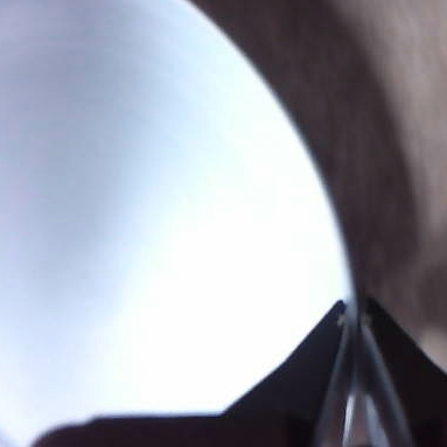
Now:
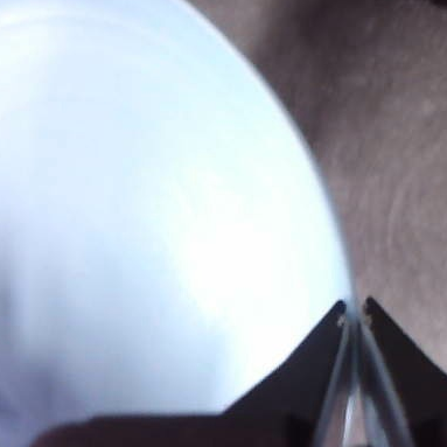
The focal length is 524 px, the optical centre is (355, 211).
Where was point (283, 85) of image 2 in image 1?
[312, 119]
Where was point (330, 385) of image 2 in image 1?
on the gripper
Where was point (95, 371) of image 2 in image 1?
out of view
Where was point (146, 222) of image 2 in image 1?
out of view
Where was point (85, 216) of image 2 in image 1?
out of view
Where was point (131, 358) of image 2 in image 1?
out of view
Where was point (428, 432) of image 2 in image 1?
on the gripper
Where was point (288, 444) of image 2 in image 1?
on the gripper
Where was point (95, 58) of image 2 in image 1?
out of view
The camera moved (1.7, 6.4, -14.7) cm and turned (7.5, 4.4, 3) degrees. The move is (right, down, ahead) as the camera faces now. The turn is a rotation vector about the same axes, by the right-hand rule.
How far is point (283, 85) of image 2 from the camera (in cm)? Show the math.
Match in image 1: (312, 119)
Lens distortion: small
With the camera's turn undone = (312, 119) rotated by (-7.5, -4.4, -3) degrees = (269, 191)
Parallax in y = 191 - 85 = 106 px
Pixels from centre = 191 - 211 = -20 px
Depth = (focal length × move down - pixels from centre × move ahead) / parallax = (524 × 6.4 - (-20) × (-14.7)) / 106 = (3353.6 - 294) / 106 = 3059.6 / 106 = 28.9 cm
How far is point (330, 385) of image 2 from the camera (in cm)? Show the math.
Match in image 1: it moves with the camera, so can't triangulate
Estimated depth ≈ 9.0 cm
